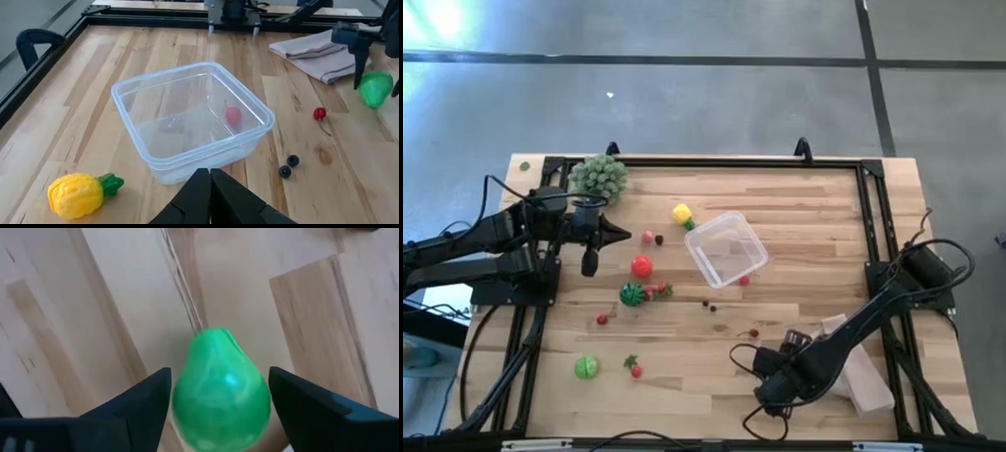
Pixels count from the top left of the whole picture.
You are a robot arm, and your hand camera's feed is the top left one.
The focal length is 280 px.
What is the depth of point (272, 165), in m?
0.367
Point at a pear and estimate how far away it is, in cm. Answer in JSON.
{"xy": [377, 89], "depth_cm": 43.8}
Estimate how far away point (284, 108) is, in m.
0.455
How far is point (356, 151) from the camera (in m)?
0.385
